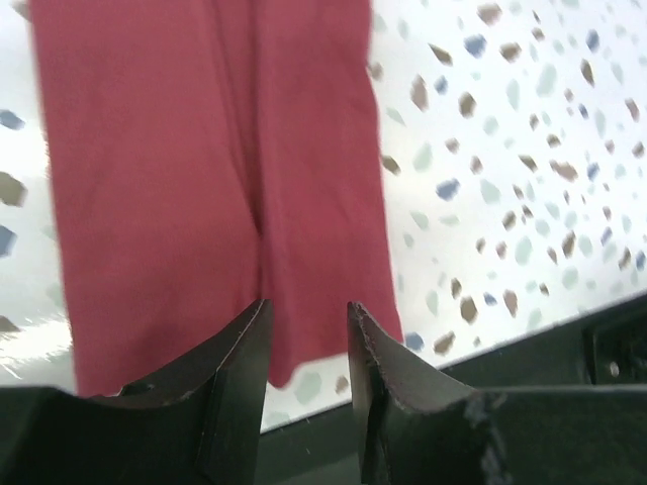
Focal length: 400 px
Query: Now find how far the surface at (x=177, y=25) is from the black rail located at (x=566, y=344). Use mm.
Result: 358 mm.
Query: Camera-to-black rail located at (x=566, y=344) range, in mm?
Result: 323 mm.
Query: Based on this photo, what's the distance between the surface at (x=598, y=275) and the surface at (x=540, y=345), in mm?
Result: 87 mm.
Query: Checking: how far is the surface at (x=177, y=25) from my camera right now, in mm?
Result: 201 mm.
Query: How far is the surface at (x=598, y=275) from me, looking through this camera, in mm?
Result: 336 mm.
Query: Which is nearest the camera out of the surface at (x=157, y=159) and the surface at (x=623, y=206)?
Result: The surface at (x=157, y=159).
Query: How far back from the lens is the surface at (x=423, y=270), in mm?
Result: 269 mm.
